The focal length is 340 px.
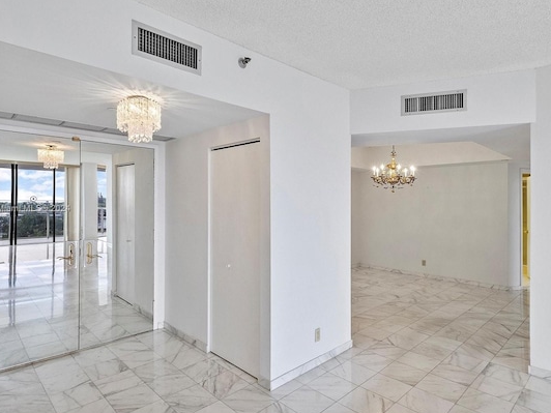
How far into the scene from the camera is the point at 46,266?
3.47 metres

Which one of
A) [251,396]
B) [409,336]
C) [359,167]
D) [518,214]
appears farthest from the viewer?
[359,167]

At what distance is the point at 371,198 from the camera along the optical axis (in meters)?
8.37

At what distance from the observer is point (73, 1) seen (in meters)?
1.80

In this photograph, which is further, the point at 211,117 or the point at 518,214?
the point at 518,214

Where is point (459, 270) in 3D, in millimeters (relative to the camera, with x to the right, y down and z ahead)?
(3672, 1286, 6883)

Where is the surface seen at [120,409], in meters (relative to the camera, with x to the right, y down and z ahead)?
(-1.18, 1.55, 2.57)

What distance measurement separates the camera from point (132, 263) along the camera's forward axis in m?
4.18

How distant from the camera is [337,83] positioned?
11.4 ft

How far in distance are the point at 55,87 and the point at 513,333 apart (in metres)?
5.30

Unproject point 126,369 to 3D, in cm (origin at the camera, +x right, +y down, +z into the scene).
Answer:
(-140, 153, 318)

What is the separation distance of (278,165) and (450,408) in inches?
92.1

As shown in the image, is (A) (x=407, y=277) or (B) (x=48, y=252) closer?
(B) (x=48, y=252)

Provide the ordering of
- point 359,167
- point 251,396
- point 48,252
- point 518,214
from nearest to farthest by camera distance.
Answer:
point 251,396 < point 48,252 < point 518,214 < point 359,167

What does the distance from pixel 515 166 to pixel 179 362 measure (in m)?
6.50

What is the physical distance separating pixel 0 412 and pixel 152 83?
2661 millimetres

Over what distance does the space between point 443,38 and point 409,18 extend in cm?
47

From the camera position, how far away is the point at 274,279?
2.92 meters

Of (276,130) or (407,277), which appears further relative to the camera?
(407,277)

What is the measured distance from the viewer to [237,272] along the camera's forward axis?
328cm

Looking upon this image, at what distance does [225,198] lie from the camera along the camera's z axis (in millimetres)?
3408

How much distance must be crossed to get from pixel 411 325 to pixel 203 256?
2889 millimetres

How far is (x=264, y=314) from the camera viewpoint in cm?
294
